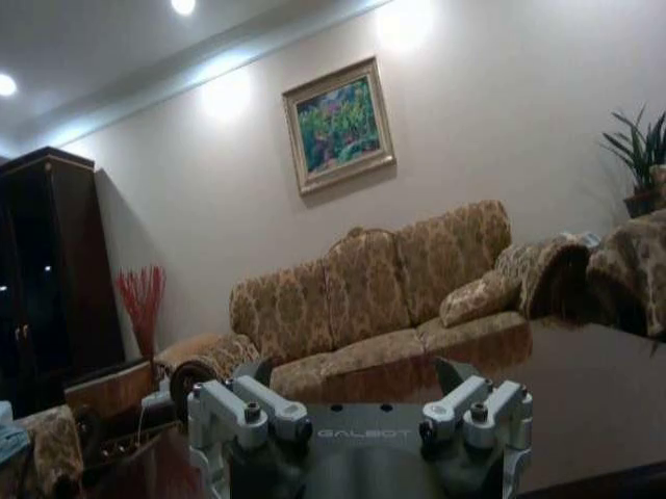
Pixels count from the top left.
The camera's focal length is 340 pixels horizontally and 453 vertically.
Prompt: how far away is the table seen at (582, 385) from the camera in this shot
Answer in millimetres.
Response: The table seen at (582, 385) sits about 741 mm away.

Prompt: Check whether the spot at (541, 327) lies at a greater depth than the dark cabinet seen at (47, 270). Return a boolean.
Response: false

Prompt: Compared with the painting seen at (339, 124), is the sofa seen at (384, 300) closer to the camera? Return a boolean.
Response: true

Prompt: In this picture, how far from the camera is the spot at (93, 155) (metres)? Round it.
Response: Depth: 3.08 m.

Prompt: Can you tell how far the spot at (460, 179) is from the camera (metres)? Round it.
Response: Roughly 2.63 m from the viewpoint.

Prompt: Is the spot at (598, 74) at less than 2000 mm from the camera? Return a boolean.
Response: false

